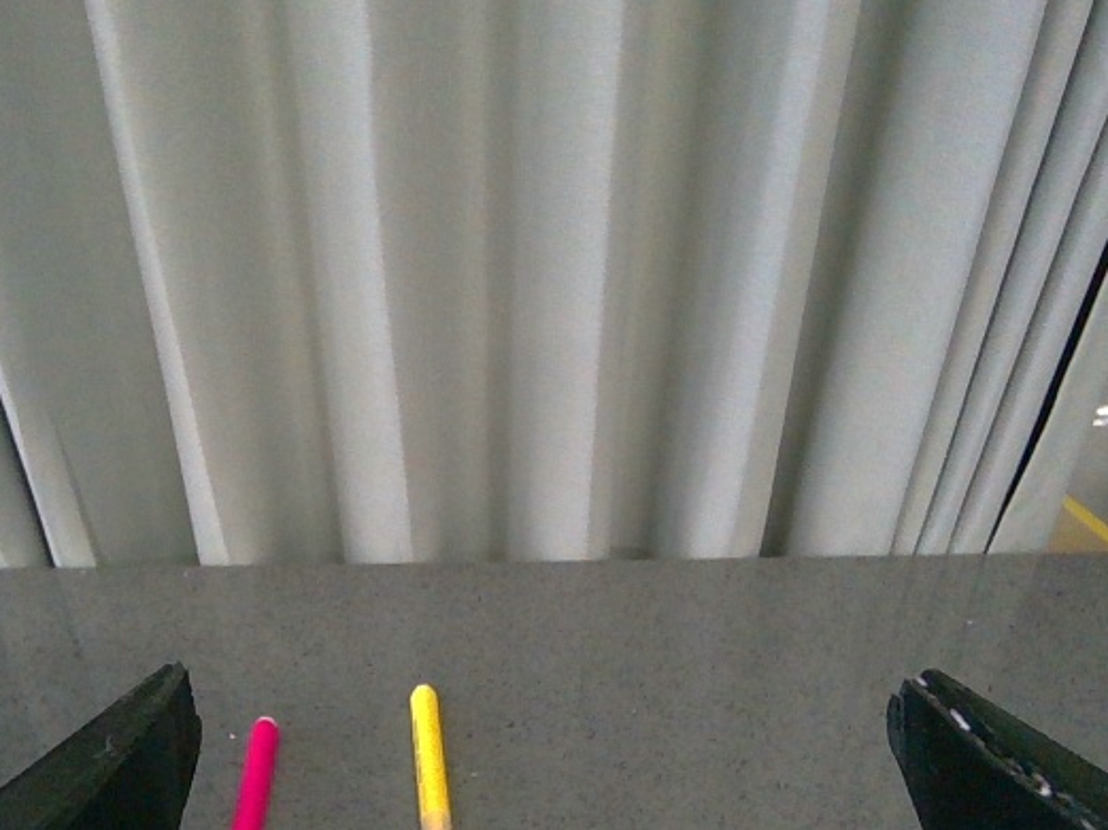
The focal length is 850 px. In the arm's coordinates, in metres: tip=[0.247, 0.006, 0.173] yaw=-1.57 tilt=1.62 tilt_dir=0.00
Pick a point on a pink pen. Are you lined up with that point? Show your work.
Pink pen: at (256, 786)
Going straight down, the gripper lands: below the image
Error right in the image ≈ -0.126 m
Error up in the image ≈ 0.254 m
Image right, in the arm's axes = (cos(yaw), sin(yaw)) = (cos(-1.57), sin(-1.57)) = (0.001, -1.000)
Image up, in the arm's axes = (-sin(yaw), cos(yaw)) = (1.000, 0.001)
Move = error right × image right + error up × image up = -0.126 × (0.001, -1.000) + 0.254 × (1.000, 0.001) = (0.254, 0.126) m
New position = tip + move = (0.247, 0.006) + (0.254, 0.126) = (0.501, 0.132) m
Length of the move = √(0.254² + 0.126²) = 0.284 m
Lined up (within 0.02 m)? 0.284 ≥ 0.02, so no
